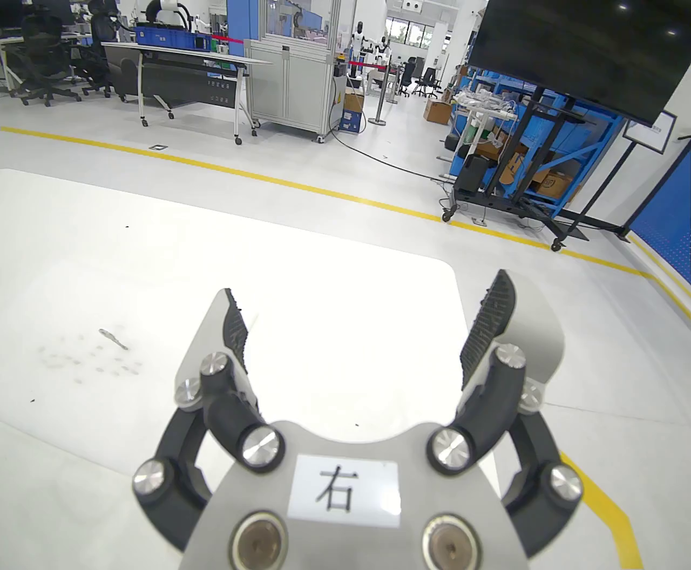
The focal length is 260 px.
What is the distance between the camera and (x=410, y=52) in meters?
5.20

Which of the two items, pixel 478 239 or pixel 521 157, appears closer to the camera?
pixel 478 239

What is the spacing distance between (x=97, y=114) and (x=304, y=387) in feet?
13.65

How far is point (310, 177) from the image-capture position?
2245 mm

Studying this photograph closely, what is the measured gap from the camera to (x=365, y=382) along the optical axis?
0.31 meters

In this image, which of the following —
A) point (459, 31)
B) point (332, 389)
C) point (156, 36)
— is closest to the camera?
point (332, 389)

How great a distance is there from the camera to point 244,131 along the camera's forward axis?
9.128ft

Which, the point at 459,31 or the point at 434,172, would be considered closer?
the point at 434,172

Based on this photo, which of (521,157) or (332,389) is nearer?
(332,389)

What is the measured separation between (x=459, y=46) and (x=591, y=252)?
5272 millimetres

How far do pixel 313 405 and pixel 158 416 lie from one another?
0.507 ft

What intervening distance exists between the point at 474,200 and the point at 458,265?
2.600 ft

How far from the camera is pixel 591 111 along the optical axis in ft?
5.61

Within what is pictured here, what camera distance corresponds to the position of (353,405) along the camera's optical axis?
0.934ft

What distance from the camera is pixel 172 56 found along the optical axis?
2272 millimetres

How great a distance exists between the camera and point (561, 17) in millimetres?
1279

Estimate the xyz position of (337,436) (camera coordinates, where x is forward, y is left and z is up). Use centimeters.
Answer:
(26.1, 1.2, -16.8)

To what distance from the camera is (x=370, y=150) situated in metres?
2.95

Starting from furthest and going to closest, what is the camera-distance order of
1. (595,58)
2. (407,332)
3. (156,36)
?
(156,36) > (595,58) > (407,332)

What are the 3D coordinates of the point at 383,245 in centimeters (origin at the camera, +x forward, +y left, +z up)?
(171.4, -23.2, 19.0)

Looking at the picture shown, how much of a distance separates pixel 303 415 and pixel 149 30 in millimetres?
3431

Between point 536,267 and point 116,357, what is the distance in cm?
225.6

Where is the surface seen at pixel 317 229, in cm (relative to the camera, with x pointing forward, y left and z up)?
(172.1, 20.6, 29.9)
